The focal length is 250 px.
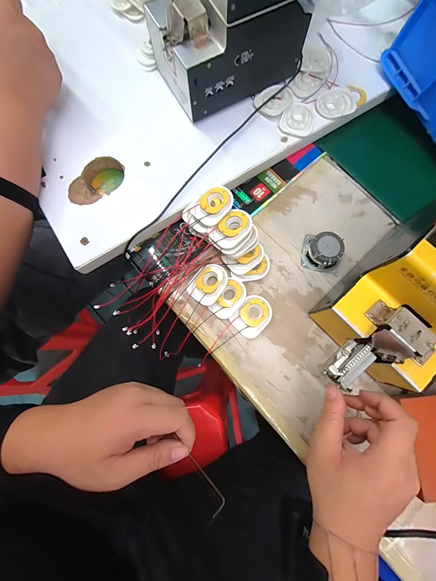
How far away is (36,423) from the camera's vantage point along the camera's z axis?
9.11 inches

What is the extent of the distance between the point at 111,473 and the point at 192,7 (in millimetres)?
496

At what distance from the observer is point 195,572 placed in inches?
12.92

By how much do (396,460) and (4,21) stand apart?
60.3 cm

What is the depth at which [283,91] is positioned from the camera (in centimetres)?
37.6

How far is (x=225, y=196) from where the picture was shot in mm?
334

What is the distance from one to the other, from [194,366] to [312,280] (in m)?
0.594

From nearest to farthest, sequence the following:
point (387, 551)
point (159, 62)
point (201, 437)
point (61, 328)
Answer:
point (387, 551) < point (159, 62) < point (201, 437) < point (61, 328)

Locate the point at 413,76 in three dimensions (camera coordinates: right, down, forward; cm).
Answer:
(28.8, -31.5, 36.3)

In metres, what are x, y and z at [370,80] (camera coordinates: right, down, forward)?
(0.243, -0.334, 0.393)

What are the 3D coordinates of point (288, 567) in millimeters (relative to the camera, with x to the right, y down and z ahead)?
(74, 293, 261)

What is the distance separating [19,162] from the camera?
32.8 centimetres

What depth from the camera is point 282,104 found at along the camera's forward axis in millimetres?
376

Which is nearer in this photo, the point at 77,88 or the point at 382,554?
the point at 382,554

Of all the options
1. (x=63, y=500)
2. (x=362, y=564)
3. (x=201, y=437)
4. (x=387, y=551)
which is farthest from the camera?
(x=201, y=437)

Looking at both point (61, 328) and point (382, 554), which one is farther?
point (61, 328)

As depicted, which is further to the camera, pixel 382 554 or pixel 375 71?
pixel 375 71

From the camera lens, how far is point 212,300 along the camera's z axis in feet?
1.109

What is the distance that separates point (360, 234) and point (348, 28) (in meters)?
0.360

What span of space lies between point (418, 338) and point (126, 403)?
289 millimetres

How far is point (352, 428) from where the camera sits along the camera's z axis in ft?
0.906

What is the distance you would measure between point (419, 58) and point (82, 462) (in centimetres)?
63.3

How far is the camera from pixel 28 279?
0.454 metres
